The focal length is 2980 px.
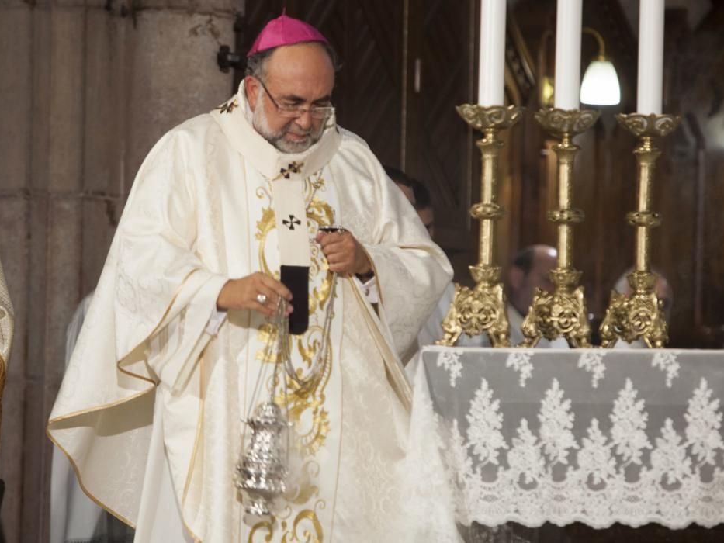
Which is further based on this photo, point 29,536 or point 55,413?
point 29,536

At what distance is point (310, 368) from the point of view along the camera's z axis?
8602 millimetres

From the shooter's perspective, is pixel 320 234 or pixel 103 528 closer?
pixel 320 234

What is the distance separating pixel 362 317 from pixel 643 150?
0.98 metres

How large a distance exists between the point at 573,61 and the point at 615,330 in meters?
0.79

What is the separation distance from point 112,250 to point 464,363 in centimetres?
149

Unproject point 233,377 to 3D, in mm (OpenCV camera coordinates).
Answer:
(-365, 302, 8492)

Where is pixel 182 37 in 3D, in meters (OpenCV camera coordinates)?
(-0.81, -1.05, 13.38)

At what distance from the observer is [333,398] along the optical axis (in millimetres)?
8633

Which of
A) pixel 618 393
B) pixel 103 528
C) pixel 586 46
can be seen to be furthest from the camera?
pixel 586 46

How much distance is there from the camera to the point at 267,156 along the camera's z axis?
8.80 meters

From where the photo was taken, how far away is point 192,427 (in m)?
8.36

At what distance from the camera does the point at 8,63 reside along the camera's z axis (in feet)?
44.0

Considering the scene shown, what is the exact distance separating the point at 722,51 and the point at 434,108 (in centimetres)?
606

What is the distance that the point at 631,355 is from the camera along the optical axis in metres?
7.75

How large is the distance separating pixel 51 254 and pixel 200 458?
17.2 feet

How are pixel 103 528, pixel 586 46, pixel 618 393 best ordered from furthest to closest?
pixel 586 46
pixel 103 528
pixel 618 393

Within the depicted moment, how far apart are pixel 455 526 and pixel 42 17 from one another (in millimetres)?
6455

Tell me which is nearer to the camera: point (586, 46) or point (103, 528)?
point (103, 528)

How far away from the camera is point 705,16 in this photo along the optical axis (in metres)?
21.8

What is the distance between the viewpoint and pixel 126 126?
44.6 ft

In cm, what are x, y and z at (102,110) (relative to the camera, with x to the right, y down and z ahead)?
(-118, -73, 1357)

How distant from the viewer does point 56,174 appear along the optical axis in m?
13.4
